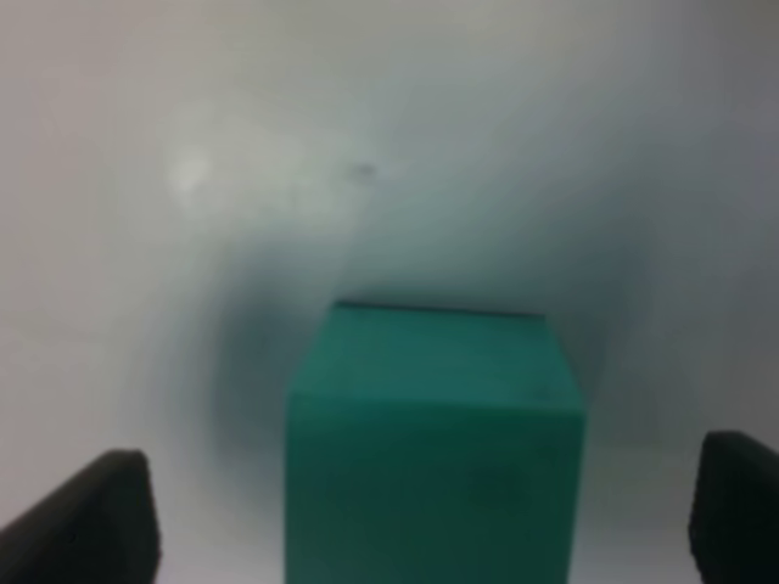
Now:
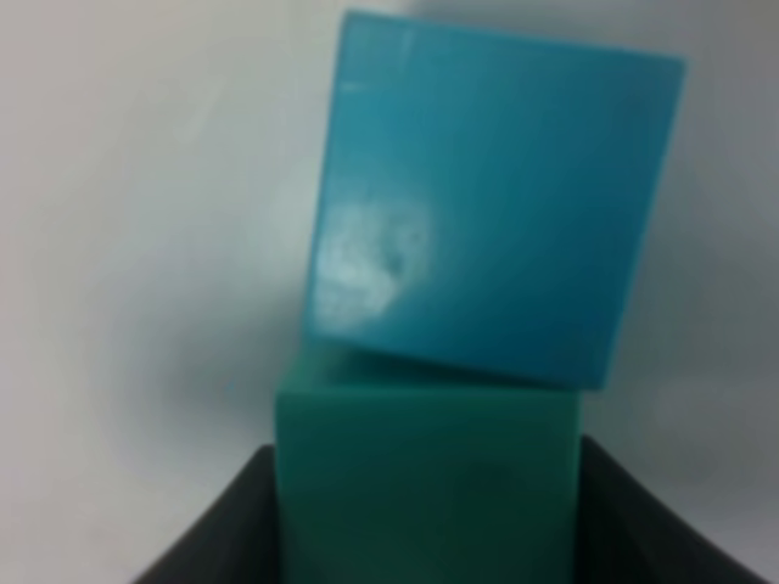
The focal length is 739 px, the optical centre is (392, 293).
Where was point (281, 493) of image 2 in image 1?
moved
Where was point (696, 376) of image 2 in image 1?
out of view
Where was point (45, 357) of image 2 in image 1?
out of view
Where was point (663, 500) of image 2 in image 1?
on the gripper
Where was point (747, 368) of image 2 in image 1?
out of view
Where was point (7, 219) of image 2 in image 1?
out of view
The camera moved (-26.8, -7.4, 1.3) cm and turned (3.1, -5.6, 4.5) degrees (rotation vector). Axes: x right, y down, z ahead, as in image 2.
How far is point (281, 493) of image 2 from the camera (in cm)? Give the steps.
Match in image 1: it moved, so can't triangulate
Depth ≈ 10.7 cm
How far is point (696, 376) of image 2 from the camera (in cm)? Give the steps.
Match in image 1: out of view, so can't triangulate
Depth ≈ 13.4 cm
